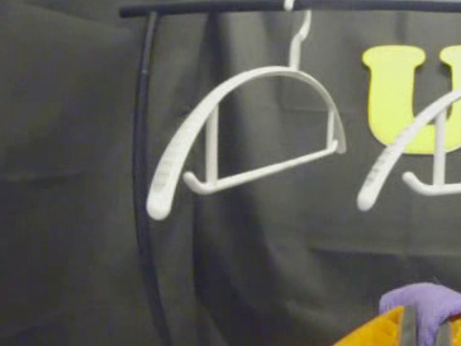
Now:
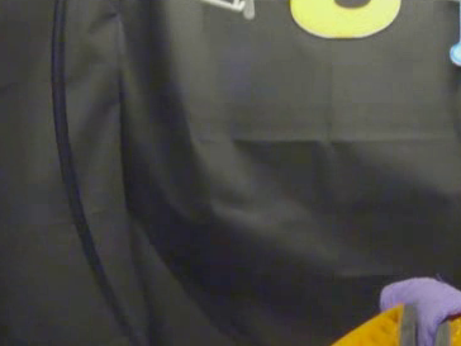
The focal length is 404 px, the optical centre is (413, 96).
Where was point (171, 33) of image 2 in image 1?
[247, 138]
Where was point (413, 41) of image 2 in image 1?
out of view
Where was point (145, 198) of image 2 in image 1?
[213, 290]
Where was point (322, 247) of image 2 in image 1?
out of view
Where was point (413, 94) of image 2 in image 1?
out of view
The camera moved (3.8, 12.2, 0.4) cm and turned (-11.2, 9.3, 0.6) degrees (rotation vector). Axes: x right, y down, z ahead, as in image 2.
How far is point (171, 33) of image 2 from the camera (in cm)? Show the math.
Same point in image 1: (247, 138)
Lens distortion: too large to triangulate
Estimated depth ≈ 91.8 cm
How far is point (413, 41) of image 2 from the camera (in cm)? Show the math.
Same point in image 1: out of view, so can't triangulate
Estimated depth ≈ 94.5 cm
